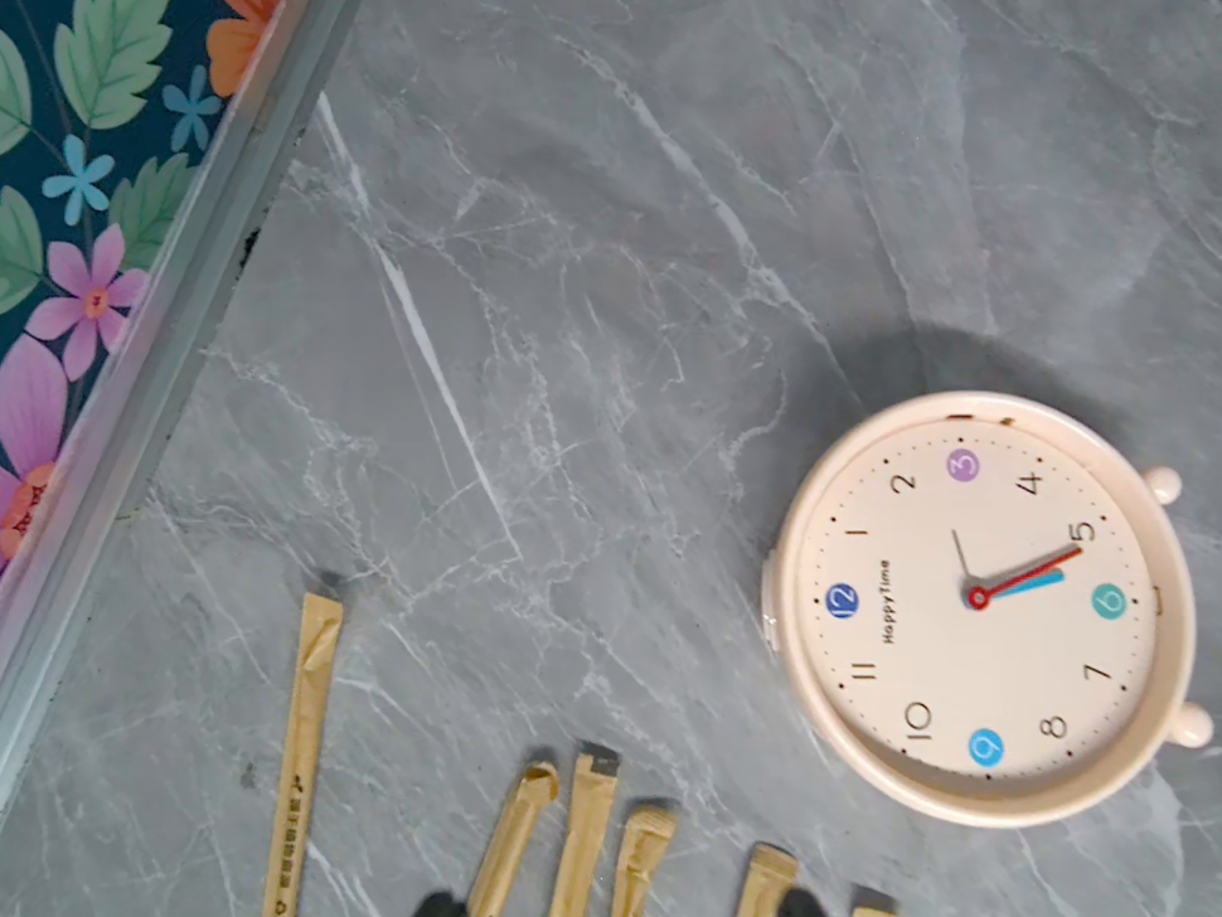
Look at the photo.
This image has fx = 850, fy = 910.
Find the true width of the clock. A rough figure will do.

13 cm

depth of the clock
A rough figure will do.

27 cm

